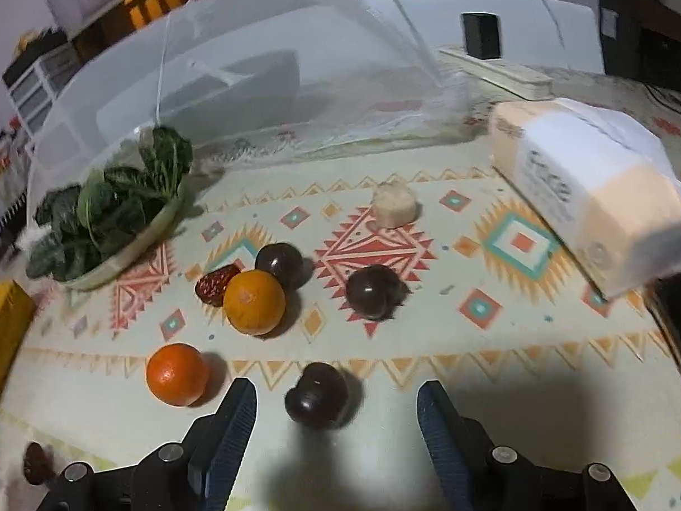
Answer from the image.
A time-of-flight sensor at the camera times light round trips. Which gives the shorter round trip: the tissue pack or the red date?
the tissue pack
For a person standing where the camera is and facing the same way, which hand, left or right, is farther from the tray near (137, 249)?
right
Assuming the lens faces south, is the tissue pack west or east of the pale fruit near (395, 204)?
west
If pixel rows were numbered from the bottom of the photo upward, which of the dark plum or the red date would sit on a lower-numbered row?
the dark plum
Which is nearer the right edge of the frame, the tissue pack or the pale fruit near (395, 204)?
the tissue pack
A time-of-flight sensor at the camera times light round trips. Which gives the shorter round trip: the red date or the tissue pack?
the tissue pack
